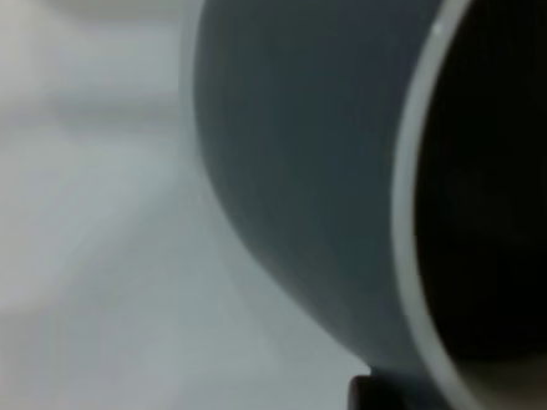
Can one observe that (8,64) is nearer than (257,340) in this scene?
Yes

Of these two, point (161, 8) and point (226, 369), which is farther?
point (226, 369)

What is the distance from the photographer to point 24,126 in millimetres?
148

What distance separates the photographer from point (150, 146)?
156 millimetres

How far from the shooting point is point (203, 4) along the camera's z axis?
0.494ft

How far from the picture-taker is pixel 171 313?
0.553 ft

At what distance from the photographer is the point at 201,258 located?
167 mm

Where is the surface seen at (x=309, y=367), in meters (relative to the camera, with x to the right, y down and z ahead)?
(0.009, 0.039, 0.182)

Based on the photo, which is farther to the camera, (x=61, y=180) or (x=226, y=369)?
(x=226, y=369)

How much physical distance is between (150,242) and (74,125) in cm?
3.0

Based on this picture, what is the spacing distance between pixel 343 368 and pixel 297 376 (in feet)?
0.039

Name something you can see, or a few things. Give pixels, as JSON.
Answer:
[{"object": "cup", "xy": [308, 153]}]

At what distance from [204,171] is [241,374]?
0.050 m

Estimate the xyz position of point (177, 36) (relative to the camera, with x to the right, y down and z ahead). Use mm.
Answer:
(-19, -34, 151)

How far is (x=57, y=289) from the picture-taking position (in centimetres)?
16.0

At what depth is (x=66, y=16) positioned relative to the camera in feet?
0.474

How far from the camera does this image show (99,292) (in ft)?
0.533

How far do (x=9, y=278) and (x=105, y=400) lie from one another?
3.6 centimetres
